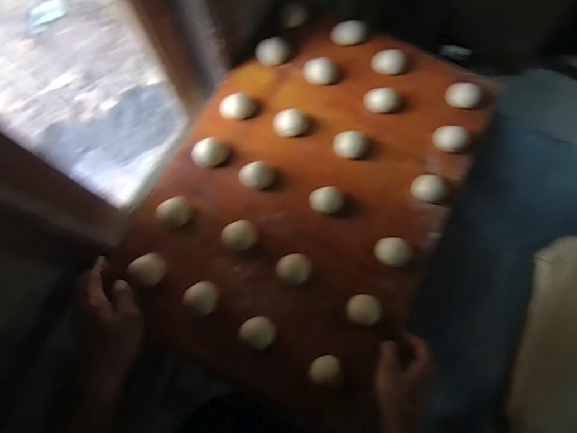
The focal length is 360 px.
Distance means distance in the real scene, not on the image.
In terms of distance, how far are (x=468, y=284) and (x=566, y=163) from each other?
26.3 cm

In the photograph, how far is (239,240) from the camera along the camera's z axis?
1.763 ft

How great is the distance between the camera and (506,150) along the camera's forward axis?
613mm

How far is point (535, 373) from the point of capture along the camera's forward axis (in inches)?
19.94

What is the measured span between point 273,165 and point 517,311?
447mm

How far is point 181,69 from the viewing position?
639 millimetres

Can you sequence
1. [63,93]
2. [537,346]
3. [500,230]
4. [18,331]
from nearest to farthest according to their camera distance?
[18,331], [537,346], [500,230], [63,93]

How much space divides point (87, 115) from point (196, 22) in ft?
4.354

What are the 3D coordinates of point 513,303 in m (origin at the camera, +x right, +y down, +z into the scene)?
(0.356, 0.137, 0.552)

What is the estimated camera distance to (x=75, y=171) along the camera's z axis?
1483 millimetres

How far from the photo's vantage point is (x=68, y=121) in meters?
1.622

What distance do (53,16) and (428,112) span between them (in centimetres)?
199.0

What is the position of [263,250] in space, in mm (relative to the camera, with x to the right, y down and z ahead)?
(-37, 51, 543)

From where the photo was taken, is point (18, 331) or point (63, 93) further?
point (63, 93)

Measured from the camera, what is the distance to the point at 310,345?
526mm

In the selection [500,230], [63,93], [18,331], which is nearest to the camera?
[18,331]

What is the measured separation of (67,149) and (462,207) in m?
1.650

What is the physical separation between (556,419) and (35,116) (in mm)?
2014

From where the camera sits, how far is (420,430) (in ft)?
1.301

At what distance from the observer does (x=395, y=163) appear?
57.3 cm

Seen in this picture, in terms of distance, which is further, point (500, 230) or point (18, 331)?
point (500, 230)

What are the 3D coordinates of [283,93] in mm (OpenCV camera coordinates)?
(-8, -203, 598)

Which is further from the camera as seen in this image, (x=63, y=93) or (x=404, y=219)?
(x=63, y=93)
